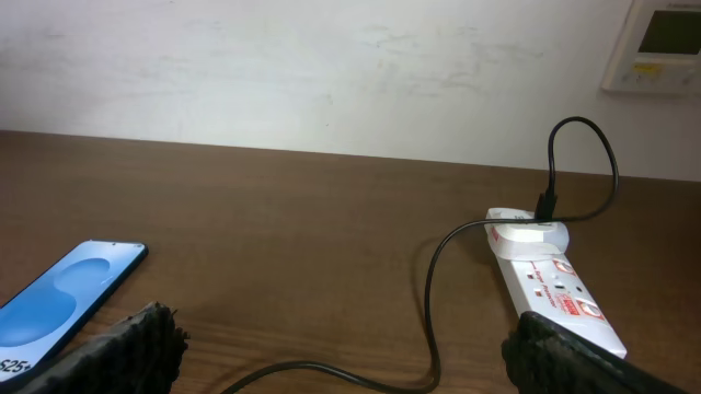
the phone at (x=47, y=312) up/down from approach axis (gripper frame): down 5 in
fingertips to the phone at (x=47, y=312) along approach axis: 6 in
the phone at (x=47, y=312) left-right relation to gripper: left
